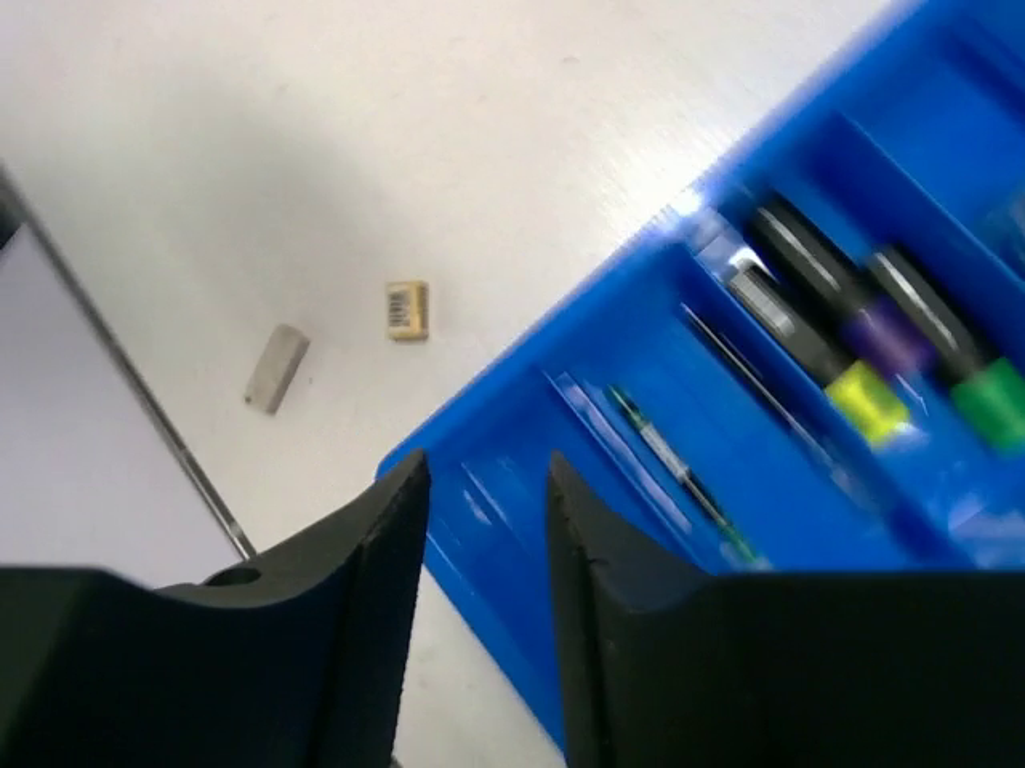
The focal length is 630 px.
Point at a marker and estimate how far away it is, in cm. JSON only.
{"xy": [643, 424], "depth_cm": 32.3}
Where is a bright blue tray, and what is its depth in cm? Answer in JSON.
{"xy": [899, 167], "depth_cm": 25.1}
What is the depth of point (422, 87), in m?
0.374
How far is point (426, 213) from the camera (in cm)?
37.2
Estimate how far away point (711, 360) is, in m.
0.322
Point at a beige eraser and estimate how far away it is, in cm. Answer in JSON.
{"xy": [407, 296], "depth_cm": 36.1}
